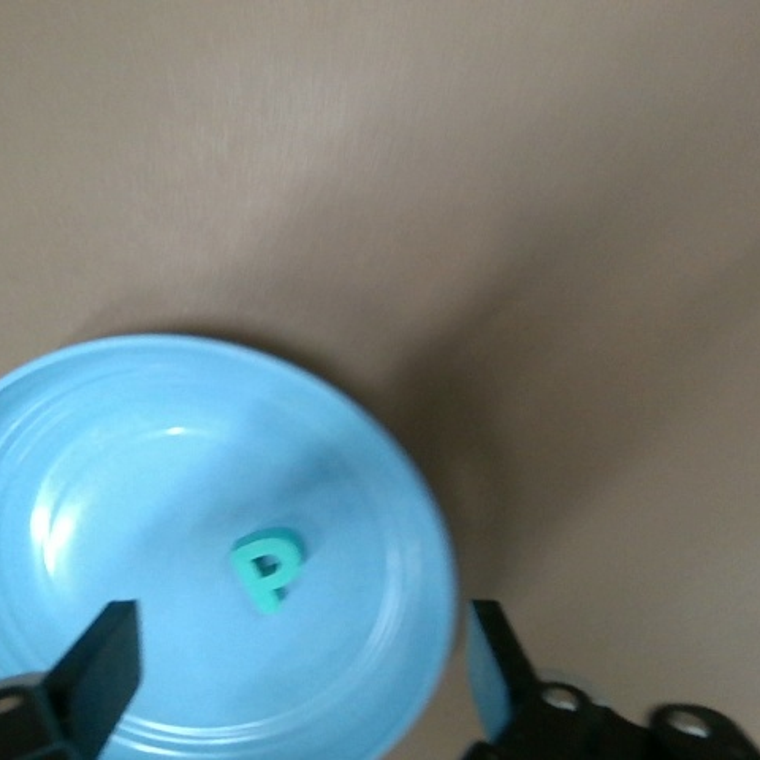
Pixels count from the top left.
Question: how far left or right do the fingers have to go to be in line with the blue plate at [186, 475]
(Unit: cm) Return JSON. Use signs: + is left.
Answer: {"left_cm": 4.8}

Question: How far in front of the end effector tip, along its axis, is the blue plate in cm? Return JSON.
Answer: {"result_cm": 6.5}

